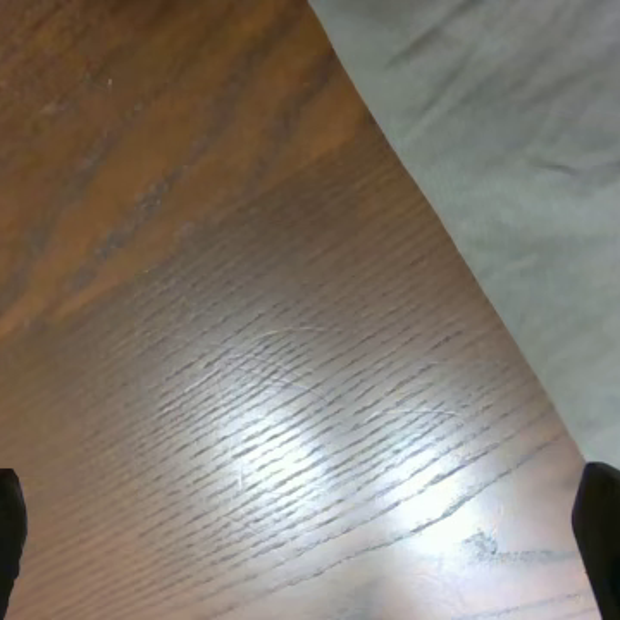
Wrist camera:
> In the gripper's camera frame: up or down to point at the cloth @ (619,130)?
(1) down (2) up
(2)
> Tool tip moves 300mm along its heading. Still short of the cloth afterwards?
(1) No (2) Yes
(1)
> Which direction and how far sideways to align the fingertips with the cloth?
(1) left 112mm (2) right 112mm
(2)
